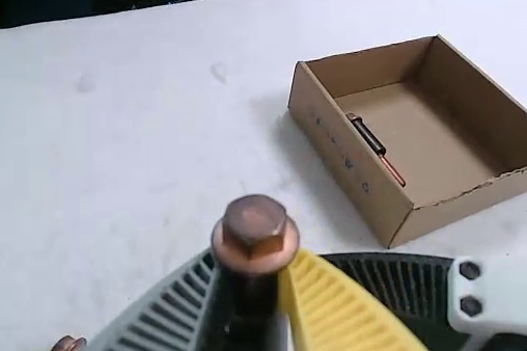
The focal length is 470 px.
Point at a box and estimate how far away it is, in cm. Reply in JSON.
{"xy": [345, 156], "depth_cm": 40.1}
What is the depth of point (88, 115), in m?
0.44
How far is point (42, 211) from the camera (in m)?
0.37
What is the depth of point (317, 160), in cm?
43.8
